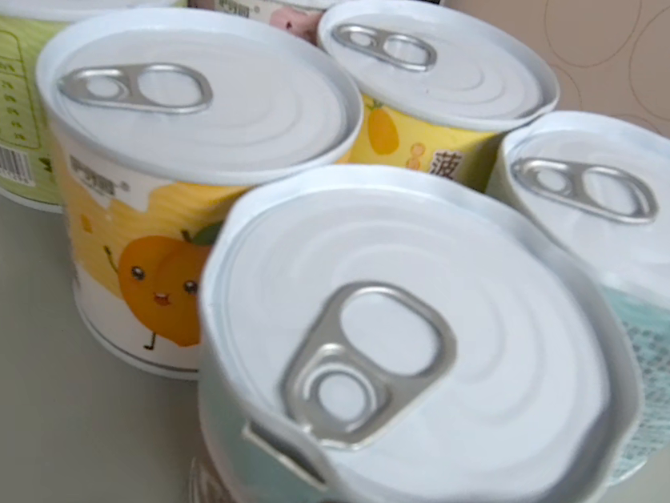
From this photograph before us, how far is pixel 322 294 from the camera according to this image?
0.086m

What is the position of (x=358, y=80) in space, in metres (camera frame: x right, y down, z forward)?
(0.006, -0.042, 0.149)

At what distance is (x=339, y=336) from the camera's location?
78 millimetres

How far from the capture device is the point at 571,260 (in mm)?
98

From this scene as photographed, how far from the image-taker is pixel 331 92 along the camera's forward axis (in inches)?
5.57

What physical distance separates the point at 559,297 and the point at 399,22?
0.125 m

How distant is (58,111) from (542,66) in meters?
0.144

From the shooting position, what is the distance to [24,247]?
16.3 centimetres

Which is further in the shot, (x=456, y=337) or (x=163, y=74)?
(x=163, y=74)

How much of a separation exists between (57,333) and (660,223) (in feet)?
0.506

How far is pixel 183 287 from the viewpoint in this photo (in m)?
0.121

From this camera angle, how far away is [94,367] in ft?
0.454

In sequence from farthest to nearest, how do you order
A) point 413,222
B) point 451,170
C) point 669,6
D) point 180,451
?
point 669,6 → point 451,170 → point 180,451 → point 413,222

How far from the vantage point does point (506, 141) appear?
13.7 cm

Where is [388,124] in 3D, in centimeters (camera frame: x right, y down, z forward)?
(1.4, -3.1, 14.7)

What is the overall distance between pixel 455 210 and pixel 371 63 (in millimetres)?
71

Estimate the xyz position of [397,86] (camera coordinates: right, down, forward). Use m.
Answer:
(0.017, -0.042, 0.154)

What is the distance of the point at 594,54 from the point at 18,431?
0.653m

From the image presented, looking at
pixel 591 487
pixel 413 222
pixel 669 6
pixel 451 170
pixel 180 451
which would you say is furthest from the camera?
pixel 669 6

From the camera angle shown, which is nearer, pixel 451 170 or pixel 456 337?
pixel 456 337

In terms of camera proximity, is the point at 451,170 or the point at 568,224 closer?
the point at 568,224

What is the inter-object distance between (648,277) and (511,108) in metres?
0.065

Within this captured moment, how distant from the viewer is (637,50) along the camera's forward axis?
580 mm
